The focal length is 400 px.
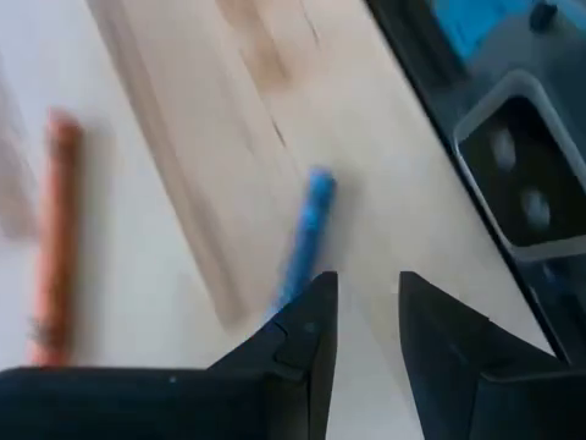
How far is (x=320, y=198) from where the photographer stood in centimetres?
12.7

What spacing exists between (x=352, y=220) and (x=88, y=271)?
0.288 feet

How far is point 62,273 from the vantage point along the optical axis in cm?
13.5

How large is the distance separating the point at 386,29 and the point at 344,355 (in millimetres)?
114

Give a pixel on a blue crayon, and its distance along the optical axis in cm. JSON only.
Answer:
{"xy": [305, 238], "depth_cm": 12.6}

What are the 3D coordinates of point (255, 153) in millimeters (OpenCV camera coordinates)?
(-12, -23, 137)

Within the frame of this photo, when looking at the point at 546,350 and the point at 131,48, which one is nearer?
the point at 546,350

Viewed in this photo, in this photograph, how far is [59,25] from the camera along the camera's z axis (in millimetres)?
151

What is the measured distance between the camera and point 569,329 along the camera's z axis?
118mm

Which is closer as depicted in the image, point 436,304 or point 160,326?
point 436,304

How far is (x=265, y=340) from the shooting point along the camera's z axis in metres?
0.067

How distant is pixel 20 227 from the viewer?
140 millimetres

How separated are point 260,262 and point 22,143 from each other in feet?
0.302

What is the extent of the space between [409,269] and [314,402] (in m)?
0.077

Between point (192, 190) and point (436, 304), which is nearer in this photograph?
point (436, 304)

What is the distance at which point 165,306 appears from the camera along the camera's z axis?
132mm

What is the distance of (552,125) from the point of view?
0.087m

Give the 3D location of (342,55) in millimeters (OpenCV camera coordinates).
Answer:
(18, -59, 140)
